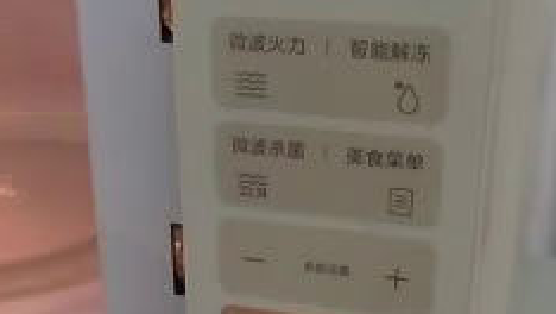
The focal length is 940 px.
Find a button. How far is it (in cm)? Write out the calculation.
Position in the image: (364, 274)
Endpoints: (220, 256), (433, 282)
Apparent span = √((433 - 220)² + (282 - 256)²) = 215 px
Actual span ≈ 5.7 cm
Depth = focal length · actual span / apparent span = 940 · 5.7 / 215 = 24.9 cm
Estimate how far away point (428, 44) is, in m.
0.212
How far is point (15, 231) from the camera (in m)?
0.416
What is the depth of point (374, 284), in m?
0.243
